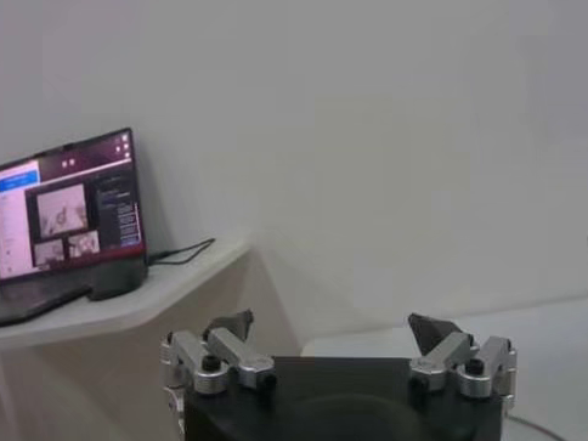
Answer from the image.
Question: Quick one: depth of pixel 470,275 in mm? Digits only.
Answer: 659

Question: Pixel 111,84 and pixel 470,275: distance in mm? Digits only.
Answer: 747

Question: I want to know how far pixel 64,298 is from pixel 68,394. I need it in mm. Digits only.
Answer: 495

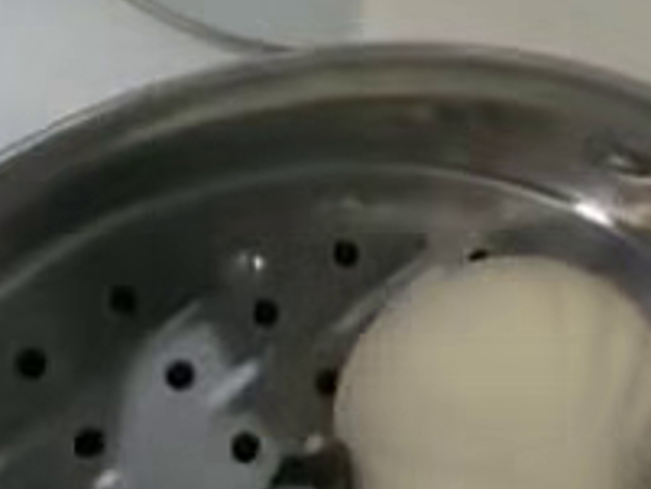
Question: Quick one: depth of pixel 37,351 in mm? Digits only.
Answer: 258

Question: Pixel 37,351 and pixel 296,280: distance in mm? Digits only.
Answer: 62

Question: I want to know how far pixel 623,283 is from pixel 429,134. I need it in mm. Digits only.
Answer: 70

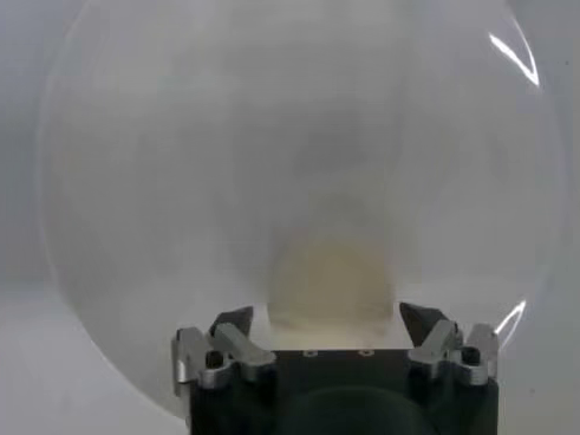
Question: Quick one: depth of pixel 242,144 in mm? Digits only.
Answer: 234

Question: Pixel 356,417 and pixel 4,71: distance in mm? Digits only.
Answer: 243

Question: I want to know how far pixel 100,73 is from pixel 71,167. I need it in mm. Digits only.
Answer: 50

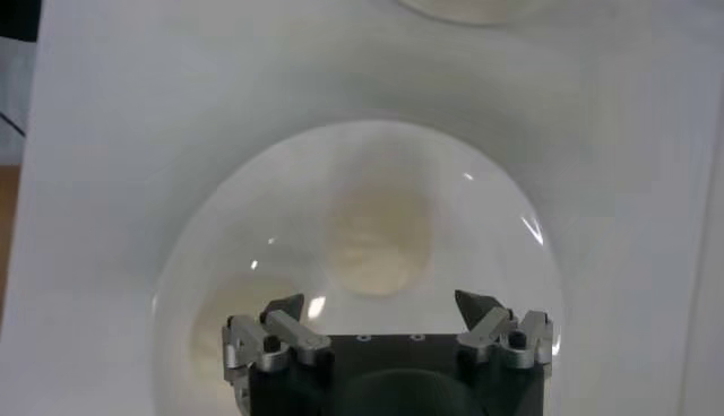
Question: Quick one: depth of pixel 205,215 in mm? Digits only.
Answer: 241

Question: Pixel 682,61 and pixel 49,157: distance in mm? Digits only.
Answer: 548

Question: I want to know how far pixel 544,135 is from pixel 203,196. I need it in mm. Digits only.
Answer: 290

